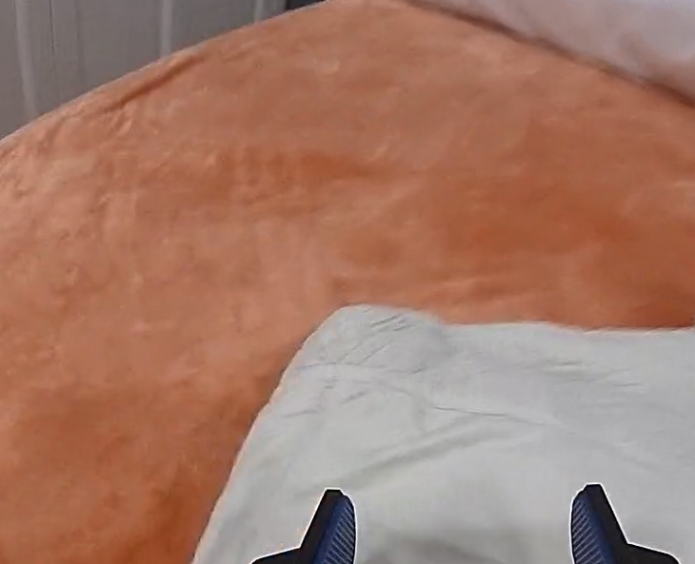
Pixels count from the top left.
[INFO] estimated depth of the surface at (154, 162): 39.5 cm
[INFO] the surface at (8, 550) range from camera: 18.3 cm
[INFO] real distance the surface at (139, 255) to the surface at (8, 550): 17.7 cm
